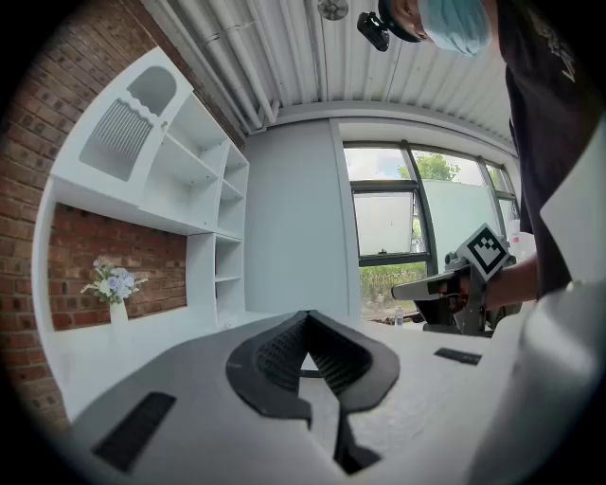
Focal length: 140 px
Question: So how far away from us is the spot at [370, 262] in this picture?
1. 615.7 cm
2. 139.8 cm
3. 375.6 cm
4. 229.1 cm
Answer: 2

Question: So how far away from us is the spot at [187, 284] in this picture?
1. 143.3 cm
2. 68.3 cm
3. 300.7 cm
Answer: 2

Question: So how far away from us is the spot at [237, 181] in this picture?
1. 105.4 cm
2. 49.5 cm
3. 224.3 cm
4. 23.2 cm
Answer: 1

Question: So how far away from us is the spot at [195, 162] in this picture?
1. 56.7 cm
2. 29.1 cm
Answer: 1

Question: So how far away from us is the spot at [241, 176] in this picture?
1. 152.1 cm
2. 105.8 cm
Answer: 2

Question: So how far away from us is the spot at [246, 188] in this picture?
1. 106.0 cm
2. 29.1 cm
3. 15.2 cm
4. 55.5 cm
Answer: 1

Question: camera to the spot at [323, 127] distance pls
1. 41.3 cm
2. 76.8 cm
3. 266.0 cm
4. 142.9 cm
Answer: 4

